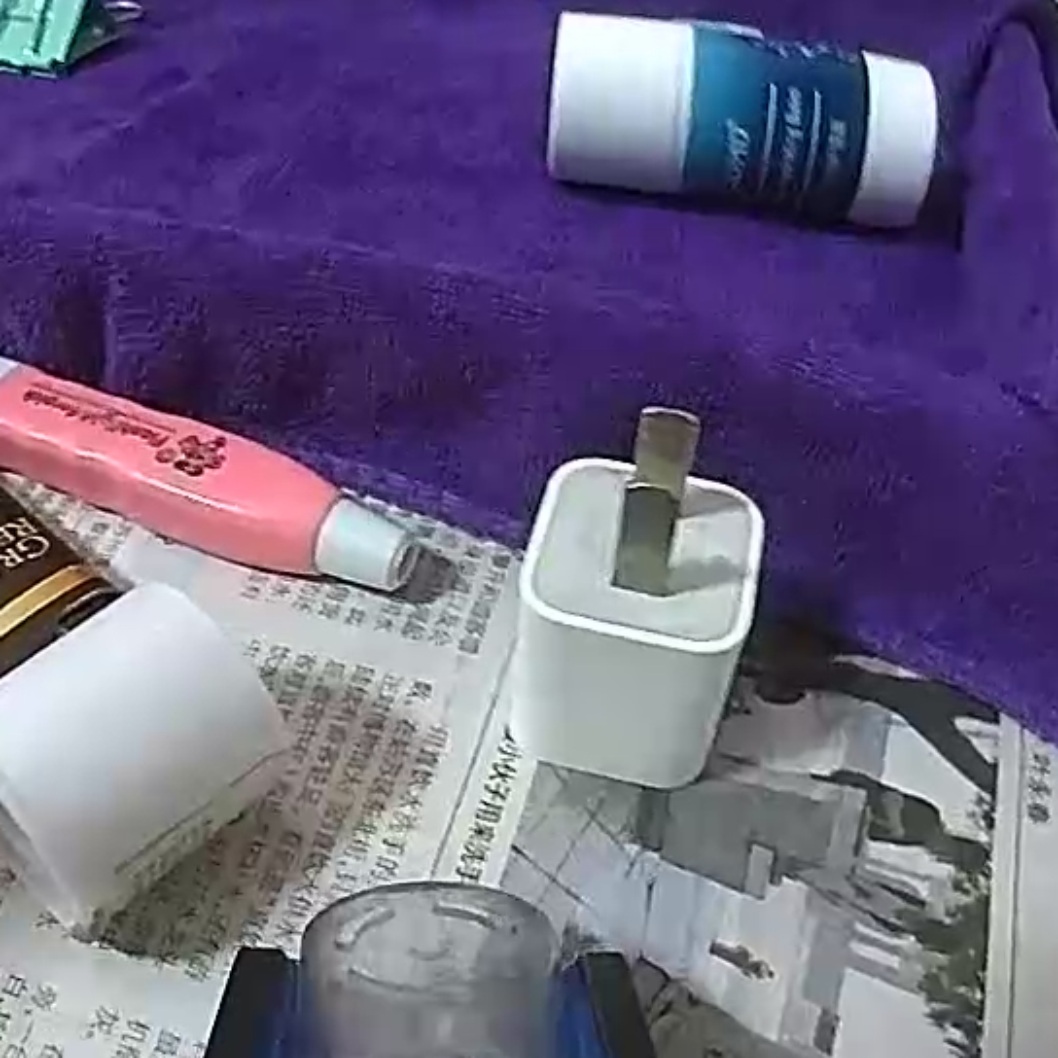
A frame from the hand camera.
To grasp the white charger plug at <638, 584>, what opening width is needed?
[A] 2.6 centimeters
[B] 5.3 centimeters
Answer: A
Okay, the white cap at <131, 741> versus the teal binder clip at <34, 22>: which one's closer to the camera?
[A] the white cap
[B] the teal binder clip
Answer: A
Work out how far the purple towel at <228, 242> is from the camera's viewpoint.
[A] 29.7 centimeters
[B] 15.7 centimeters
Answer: B
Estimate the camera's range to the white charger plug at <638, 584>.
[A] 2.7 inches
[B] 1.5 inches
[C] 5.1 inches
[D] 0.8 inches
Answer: C
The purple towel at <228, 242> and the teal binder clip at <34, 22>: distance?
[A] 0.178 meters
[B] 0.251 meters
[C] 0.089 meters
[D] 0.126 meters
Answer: A
